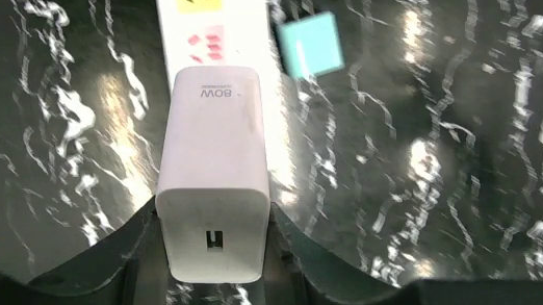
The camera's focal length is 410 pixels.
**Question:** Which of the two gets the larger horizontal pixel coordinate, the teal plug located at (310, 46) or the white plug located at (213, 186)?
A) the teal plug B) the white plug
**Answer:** A

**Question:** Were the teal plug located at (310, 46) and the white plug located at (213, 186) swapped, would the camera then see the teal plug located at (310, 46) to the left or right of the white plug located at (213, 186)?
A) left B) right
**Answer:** A

